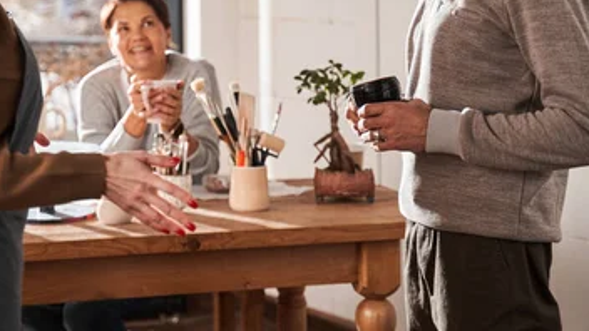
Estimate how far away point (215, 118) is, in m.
3.08
